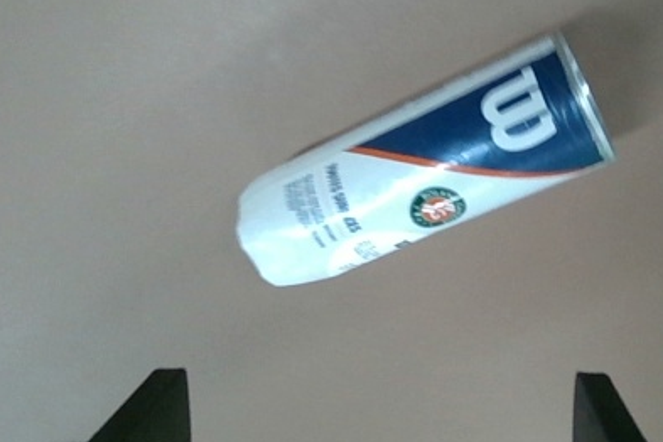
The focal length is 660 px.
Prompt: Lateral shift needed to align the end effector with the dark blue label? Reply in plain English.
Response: For the dark blue label: 5.8 cm right.

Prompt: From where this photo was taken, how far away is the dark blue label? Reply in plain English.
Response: Close to 32.0 cm.

